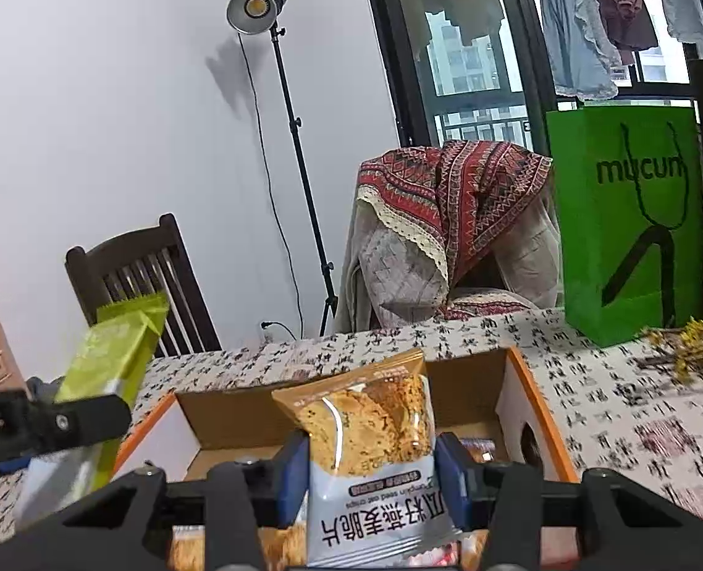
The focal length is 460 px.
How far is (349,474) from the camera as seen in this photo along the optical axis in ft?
0.387

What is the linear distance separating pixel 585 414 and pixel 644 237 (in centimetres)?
21.7

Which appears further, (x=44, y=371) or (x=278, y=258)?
(x=278, y=258)

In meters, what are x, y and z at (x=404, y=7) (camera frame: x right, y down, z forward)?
(0.210, -1.219, 1.731)

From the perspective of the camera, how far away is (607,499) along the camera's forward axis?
0.225 ft

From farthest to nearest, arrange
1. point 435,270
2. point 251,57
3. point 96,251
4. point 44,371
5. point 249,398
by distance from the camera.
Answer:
point 251,57, point 435,270, point 96,251, point 44,371, point 249,398

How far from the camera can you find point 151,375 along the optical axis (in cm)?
68.0

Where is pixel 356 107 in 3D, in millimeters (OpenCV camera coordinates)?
(15, -713, 1747)

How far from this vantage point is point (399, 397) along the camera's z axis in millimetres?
142

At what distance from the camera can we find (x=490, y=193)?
1.035 metres

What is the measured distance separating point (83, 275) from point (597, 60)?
2453mm

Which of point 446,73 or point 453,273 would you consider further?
point 446,73

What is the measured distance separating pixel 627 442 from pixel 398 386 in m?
0.275

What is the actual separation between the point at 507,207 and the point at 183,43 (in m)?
1.211

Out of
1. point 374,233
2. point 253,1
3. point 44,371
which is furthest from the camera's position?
point 253,1

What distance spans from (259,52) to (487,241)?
3.888 feet

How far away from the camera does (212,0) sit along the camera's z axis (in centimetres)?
156.2

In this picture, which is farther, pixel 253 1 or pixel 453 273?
pixel 253 1

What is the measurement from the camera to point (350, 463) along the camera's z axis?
12.1 centimetres

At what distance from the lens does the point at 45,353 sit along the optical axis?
74.3 centimetres

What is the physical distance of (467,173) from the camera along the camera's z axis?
102.9 cm

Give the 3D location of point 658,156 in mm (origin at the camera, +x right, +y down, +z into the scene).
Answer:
(327, -150, 402)

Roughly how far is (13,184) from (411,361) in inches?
35.95
